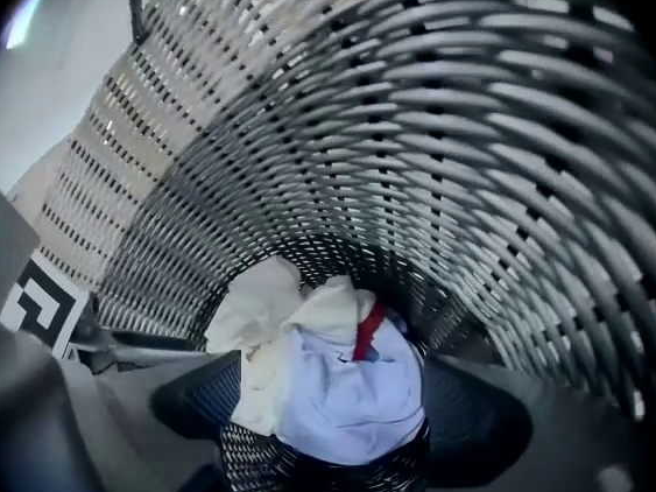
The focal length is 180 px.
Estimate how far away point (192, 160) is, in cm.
12.7
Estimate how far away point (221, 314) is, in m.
0.212
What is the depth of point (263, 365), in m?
0.204
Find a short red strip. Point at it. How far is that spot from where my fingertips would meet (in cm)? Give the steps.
Where the fingertips would meet: pixel (319, 353), depth: about 10.7 cm
Short red strip: pixel (368, 328), depth: about 17.3 cm
Ahead = object depth - fingertip depth = 17.3 - 10.7 = 6.6 cm
Right of the fingertips: about 4.6 cm
Down from the fingertips: about 0.6 cm
Total distance = sqrt(ahead^2 + right^2 + down^2) = sqrt(6.6^2 + 4.6^2 + 0.6^2) = 8.1 cm
